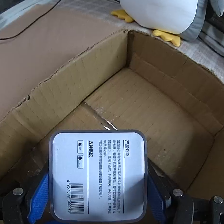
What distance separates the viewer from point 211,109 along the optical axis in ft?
0.47

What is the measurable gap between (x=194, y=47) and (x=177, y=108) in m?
0.17

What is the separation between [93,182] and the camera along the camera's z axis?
0.09 metres

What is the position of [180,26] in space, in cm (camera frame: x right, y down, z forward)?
(12.8, -15.7, 21.8)

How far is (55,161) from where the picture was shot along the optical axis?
92 mm

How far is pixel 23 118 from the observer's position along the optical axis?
113mm

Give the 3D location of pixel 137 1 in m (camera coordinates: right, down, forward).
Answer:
(0.052, -0.202, 0.215)

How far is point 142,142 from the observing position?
0.331 ft

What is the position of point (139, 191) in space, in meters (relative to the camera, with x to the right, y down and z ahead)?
(0.020, 0.053, 0.089)

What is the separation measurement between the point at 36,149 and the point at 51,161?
6.7 centimetres

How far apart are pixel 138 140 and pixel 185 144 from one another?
0.272 ft

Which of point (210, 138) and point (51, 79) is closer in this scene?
point (51, 79)

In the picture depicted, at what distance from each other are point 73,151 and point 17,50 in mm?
254

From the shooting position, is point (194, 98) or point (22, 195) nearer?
point (22, 195)

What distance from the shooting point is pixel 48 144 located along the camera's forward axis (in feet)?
0.49

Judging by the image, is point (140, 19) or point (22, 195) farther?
point (140, 19)

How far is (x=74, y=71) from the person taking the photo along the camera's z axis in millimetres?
133

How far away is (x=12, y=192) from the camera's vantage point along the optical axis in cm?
6.2

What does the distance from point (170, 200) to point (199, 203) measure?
20 mm

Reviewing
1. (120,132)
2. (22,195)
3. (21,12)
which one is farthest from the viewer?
(21,12)

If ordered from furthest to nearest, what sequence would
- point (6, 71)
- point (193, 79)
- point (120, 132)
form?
point (6, 71)
point (193, 79)
point (120, 132)

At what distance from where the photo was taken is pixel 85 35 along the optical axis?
239 mm

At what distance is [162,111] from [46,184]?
14.1 cm
